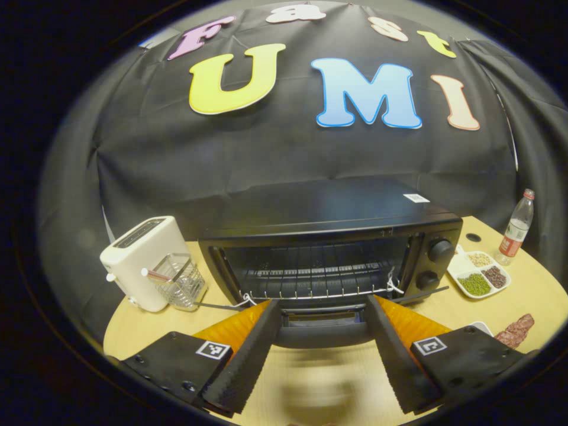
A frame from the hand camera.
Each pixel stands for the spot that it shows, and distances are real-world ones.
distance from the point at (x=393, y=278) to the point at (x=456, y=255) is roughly 23.9 centimetres
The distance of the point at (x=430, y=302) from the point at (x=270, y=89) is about 71.5 centimetres.
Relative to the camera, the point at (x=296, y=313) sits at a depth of 14.3 centimetres.
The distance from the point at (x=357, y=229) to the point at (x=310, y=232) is 5.0 centimetres.
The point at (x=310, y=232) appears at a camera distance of 19.5 centimetres.
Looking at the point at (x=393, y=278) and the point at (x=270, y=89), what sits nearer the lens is the point at (x=393, y=278).
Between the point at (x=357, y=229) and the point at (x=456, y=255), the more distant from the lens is the point at (x=456, y=255).
